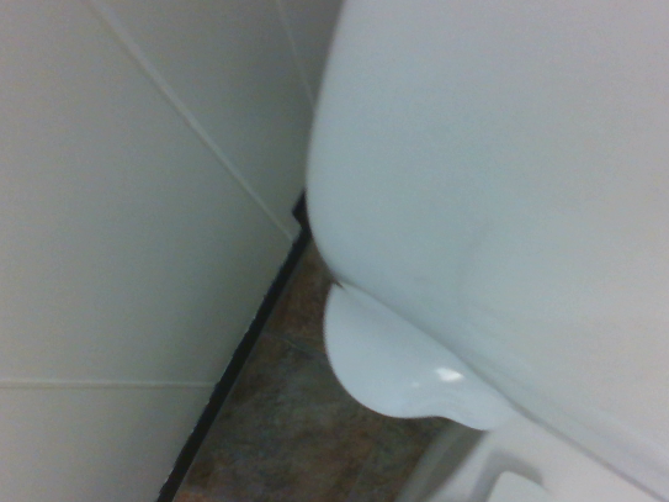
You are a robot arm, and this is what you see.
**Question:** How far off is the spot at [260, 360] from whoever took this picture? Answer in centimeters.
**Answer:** 82.4 cm from the camera.

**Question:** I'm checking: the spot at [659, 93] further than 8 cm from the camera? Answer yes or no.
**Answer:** Yes.

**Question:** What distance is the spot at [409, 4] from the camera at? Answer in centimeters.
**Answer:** Approximately 20.4 cm.

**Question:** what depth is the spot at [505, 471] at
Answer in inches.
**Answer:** That's 19.4 in.

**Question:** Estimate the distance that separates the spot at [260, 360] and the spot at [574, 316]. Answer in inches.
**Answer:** The distance is about 25.9 in.

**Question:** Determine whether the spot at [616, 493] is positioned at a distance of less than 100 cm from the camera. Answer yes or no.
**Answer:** Yes.

